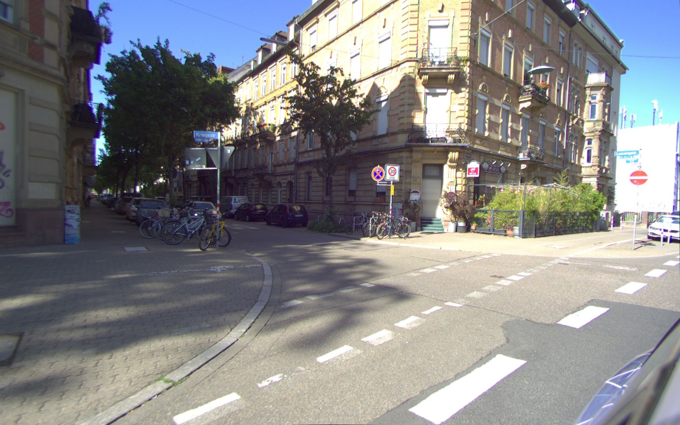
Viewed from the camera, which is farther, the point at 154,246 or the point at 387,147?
the point at 387,147

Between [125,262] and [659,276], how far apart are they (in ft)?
39.2

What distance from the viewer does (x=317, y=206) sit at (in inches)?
1041

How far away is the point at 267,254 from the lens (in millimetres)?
10094

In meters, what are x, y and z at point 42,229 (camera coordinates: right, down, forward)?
(-7.58, 0.53, 9.09)

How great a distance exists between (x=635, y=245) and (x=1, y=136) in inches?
869

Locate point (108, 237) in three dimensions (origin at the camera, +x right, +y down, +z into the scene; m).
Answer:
(-7.69, 0.96, 11.88)

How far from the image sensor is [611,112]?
112 ft

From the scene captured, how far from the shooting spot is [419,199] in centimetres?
1888

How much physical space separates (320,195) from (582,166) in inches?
889

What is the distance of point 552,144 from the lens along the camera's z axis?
25.8 meters

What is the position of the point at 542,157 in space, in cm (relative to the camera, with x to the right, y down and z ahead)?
(1352, -319, 2302)

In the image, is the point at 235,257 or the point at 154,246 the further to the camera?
the point at 154,246

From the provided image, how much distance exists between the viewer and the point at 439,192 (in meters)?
19.6

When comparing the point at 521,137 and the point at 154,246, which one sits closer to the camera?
the point at 154,246

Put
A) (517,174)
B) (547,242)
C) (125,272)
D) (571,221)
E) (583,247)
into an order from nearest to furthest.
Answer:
(125,272), (583,247), (547,242), (571,221), (517,174)

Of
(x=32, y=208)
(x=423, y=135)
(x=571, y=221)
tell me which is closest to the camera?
(x=32, y=208)

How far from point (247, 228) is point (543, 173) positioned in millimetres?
20708

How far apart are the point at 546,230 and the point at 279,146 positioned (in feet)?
74.0

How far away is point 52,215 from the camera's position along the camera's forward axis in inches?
369

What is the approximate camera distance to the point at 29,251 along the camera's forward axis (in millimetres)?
7998

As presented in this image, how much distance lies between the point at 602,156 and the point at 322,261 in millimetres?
32362

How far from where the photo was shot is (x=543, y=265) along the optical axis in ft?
30.1
